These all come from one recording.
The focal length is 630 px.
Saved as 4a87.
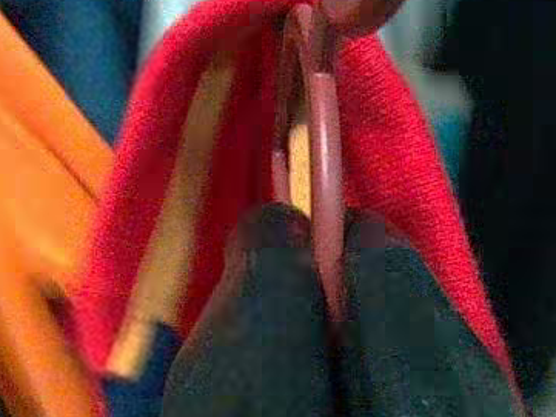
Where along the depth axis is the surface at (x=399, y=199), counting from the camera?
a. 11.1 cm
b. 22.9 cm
a.
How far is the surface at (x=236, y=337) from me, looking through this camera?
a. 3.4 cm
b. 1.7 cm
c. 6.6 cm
c.
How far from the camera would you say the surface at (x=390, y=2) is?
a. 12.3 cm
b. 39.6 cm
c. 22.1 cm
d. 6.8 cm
d.
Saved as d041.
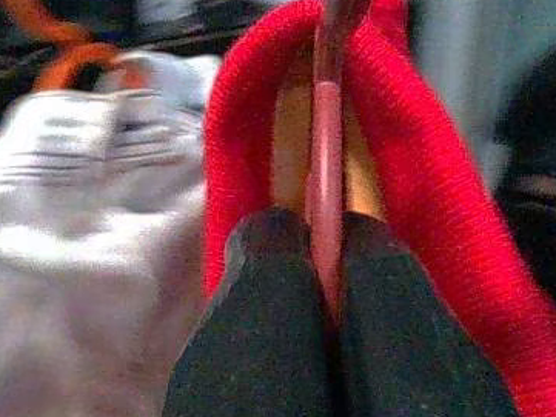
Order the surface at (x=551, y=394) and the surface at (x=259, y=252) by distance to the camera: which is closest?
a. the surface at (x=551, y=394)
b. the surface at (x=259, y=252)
b.
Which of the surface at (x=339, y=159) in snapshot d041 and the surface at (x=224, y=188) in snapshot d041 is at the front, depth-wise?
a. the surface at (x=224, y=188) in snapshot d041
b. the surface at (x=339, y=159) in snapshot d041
b.
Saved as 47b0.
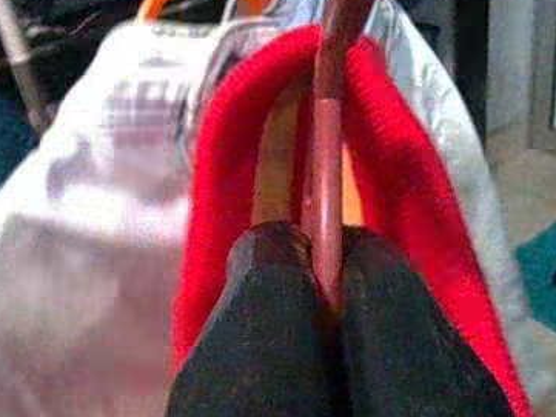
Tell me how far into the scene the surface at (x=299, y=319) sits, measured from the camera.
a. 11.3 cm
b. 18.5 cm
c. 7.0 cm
c.
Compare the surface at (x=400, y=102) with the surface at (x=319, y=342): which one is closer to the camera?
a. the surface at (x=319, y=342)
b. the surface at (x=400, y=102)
a.
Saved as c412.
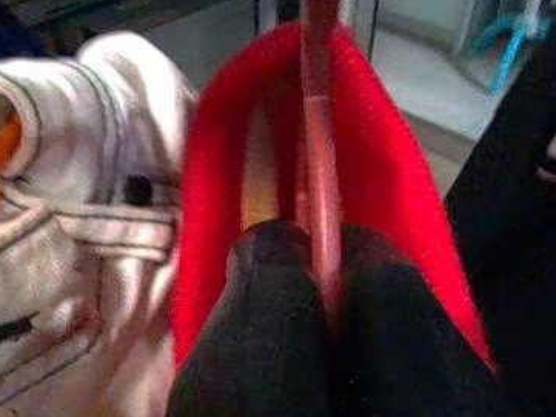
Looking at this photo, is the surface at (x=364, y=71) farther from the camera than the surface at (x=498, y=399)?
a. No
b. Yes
b.
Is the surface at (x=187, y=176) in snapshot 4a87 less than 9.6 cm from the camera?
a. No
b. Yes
a.
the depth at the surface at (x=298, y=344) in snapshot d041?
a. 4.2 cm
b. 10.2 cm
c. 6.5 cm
c.
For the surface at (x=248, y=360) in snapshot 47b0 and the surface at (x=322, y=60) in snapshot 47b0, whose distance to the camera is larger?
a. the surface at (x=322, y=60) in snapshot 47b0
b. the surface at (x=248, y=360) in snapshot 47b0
a.
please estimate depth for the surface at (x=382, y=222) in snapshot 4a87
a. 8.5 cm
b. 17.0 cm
a.
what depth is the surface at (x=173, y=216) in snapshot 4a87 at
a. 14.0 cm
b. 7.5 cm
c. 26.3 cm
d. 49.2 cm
a.
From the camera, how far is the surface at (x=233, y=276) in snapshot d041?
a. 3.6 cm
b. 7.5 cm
b.
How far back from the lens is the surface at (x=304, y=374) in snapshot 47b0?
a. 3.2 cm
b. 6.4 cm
b.
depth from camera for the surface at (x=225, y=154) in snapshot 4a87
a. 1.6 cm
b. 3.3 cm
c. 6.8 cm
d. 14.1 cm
d.
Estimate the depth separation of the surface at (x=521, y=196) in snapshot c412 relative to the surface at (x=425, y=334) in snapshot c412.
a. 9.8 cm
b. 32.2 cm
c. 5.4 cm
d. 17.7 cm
b.
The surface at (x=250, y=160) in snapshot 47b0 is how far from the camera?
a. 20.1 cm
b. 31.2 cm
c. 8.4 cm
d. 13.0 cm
d.
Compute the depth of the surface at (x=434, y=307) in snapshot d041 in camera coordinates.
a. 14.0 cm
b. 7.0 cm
b.
